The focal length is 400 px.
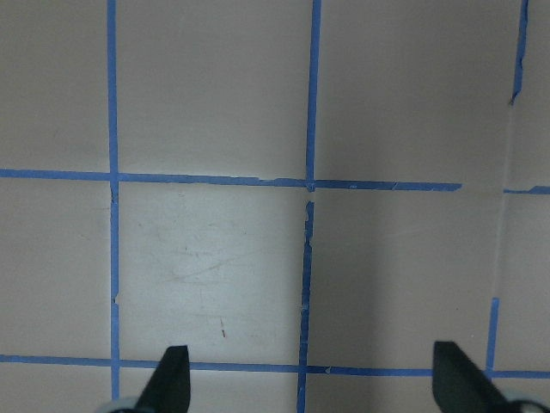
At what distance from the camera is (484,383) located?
0.115 m

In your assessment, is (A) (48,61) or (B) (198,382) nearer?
(A) (48,61)

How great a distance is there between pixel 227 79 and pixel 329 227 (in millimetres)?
214

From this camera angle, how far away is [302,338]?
517 mm

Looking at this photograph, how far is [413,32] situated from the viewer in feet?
1.516

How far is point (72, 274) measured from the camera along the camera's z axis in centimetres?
50.3

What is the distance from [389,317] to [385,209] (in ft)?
0.458

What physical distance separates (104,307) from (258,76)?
0.345m

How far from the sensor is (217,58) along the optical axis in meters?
0.464

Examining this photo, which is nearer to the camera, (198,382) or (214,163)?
(214,163)

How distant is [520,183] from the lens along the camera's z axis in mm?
490

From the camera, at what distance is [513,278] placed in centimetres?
50.8

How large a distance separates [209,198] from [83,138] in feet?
0.536

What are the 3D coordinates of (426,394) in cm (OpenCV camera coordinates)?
(19.0, 24.8, 52.9)

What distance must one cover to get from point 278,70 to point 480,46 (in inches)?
9.29

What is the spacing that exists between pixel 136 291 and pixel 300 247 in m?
0.214

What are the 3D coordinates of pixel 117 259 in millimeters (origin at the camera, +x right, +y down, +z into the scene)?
(-205, 66, 501)

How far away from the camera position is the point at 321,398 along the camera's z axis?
0.529m

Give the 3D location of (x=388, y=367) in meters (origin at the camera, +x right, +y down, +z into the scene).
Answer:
(0.139, 0.210, 0.524)

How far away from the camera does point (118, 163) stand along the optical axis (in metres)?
0.482
